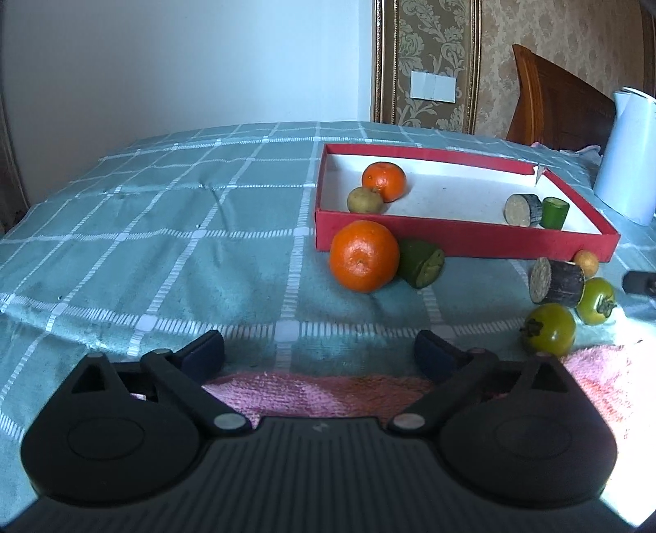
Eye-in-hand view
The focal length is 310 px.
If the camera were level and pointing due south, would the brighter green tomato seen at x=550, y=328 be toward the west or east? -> West.
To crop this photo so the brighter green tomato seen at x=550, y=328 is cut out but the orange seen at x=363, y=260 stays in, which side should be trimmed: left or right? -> Right.
